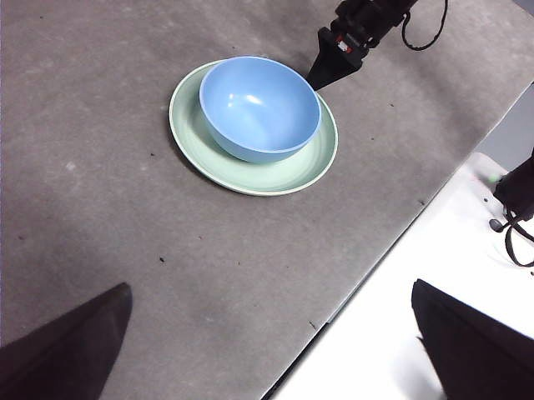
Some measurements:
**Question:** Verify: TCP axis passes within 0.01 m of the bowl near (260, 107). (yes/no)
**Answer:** no

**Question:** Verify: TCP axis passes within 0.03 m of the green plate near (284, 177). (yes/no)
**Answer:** no

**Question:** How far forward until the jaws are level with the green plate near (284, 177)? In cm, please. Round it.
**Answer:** 31 cm in the pointing direction.

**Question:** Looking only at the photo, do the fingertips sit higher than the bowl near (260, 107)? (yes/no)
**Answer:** No.

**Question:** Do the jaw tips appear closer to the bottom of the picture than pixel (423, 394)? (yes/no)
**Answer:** No.

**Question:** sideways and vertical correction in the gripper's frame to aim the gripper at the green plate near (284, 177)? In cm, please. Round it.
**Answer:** Move the gripper 1 cm to the right and 6 cm down.

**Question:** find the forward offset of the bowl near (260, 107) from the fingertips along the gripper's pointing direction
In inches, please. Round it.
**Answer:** The bowl near (260, 107): 15 in.

